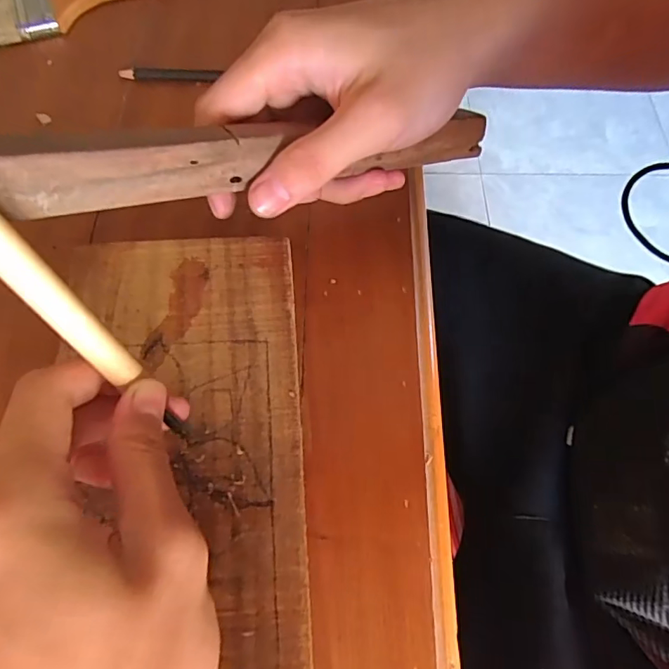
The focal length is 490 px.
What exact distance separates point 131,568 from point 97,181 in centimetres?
12.3

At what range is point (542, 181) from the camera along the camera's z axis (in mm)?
1226

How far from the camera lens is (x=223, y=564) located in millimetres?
204

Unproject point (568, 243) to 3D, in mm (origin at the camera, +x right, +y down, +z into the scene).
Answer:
(541, -213, 1143)

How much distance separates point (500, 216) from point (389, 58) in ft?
3.444

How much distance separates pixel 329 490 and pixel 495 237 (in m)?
0.309

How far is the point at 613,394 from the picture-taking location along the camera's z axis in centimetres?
35.5

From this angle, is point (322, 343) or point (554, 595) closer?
point (322, 343)

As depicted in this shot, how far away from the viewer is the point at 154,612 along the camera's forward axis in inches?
5.10

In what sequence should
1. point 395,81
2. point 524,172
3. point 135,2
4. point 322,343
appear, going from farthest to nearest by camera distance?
point 524,172 → point 135,2 → point 322,343 → point 395,81

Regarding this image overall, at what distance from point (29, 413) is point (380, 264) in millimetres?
207

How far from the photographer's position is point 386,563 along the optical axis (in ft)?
0.797

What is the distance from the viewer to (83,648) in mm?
117

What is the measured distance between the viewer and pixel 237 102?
0.203m

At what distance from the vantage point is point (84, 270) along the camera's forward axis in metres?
0.247

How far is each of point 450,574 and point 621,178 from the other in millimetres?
1272

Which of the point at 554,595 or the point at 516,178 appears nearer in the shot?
the point at 554,595

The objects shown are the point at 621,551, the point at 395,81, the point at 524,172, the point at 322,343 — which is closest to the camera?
the point at 395,81

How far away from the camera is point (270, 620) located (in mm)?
198

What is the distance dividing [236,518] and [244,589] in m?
0.026

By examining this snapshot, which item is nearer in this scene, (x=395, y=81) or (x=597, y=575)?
(x=395, y=81)

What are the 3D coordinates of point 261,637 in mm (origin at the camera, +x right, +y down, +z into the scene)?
(-28, 116, 195)

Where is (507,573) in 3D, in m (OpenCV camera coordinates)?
(0.122, 0.169, 0.362)
